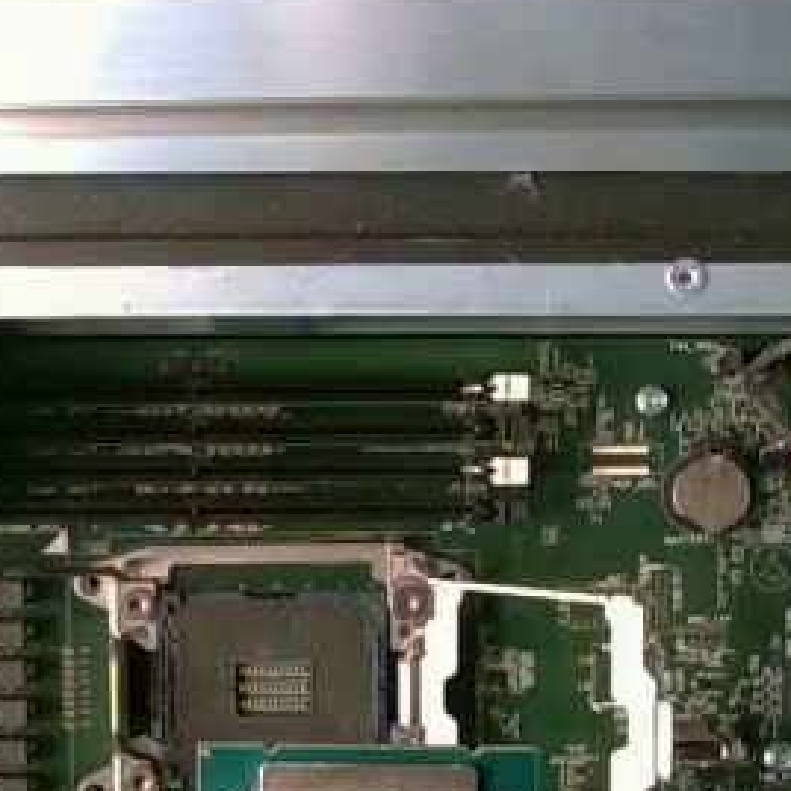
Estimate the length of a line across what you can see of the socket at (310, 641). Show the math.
Real size ≈ 9.0 cm
Endpoints: (124, 693), (457, 602)
Apparent size = sqrt((457 - 124)^2 + (693 - 602)^2) = 345 px
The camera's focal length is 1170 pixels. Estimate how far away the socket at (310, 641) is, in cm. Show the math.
Depth = focal length * real size / apparent size = 1170 * 9.0 / 345 = 30.5 cm
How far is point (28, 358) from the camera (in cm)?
30.5
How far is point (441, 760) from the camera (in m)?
0.161
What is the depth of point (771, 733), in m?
0.312
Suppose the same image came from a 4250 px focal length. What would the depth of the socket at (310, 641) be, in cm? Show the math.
Depth = focal length * real size / apparent size = 4250 * 9.0 / 345 = 110.9 cm
